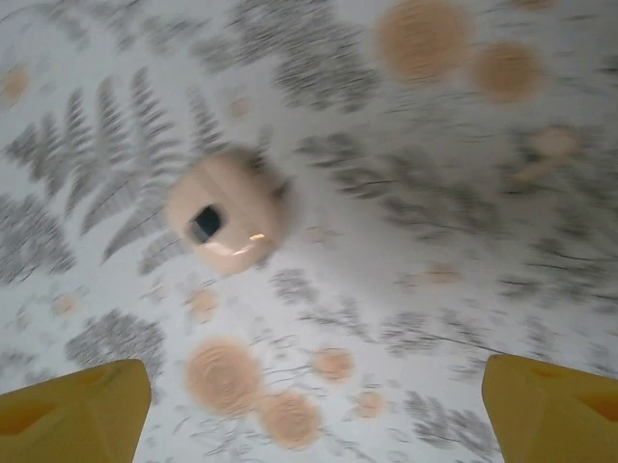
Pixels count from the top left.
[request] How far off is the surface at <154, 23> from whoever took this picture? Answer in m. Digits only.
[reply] 0.190
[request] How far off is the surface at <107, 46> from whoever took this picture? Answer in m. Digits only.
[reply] 0.193
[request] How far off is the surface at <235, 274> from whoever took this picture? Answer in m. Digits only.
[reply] 0.193
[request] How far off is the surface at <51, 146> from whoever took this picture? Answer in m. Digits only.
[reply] 0.200
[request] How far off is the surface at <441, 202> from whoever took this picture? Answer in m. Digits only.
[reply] 0.179
